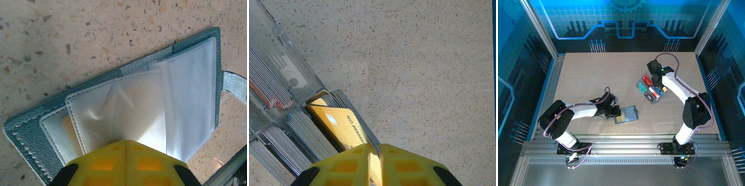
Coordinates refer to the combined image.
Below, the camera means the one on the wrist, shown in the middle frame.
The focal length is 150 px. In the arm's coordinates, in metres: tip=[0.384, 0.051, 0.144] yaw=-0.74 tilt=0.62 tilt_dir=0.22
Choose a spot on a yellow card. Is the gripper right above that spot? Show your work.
Yellow card: pixel (339, 124)
Spot straight below the gripper: (375, 151)
Offset right in the image: about -0.020 m
Offset up in the image: about 0.016 m
Image right, in the arm's axes = (cos(yaw), sin(yaw)) = (cos(-0.74), sin(-0.74)) = (0.738, -0.674)
Image up, in the arm's axes = (-sin(yaw), cos(yaw)) = (0.674, 0.738)
Move = offset right * image right + offset up * image up = -0.020 * (0.738, -0.674) + 0.016 * (0.674, 0.738) = (-0.004, 0.025) m
New position = tip + move = (0.384, 0.051) + (-0.004, 0.025) = (0.380, 0.076) m
Distance to move = sqrt((-0.004)^2 + 0.025^2) = 0.025 m
Lined up (within 0.02 m)? 0.025 >= 0.02, so no
